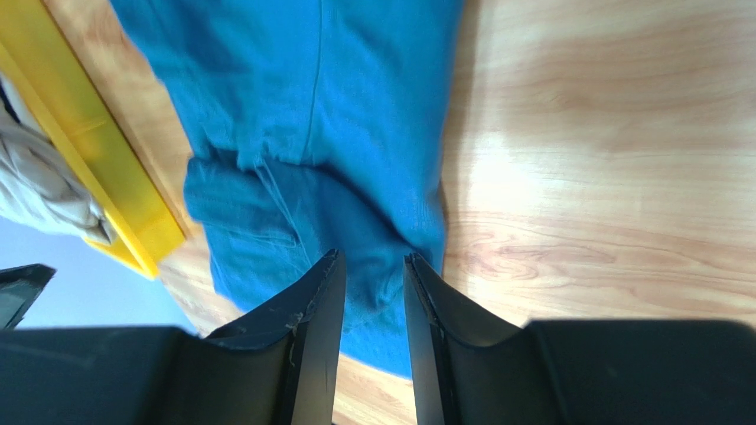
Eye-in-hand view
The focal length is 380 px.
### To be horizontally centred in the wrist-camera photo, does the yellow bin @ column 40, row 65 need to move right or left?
Right.

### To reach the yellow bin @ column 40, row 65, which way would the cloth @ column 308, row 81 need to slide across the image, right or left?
Left.

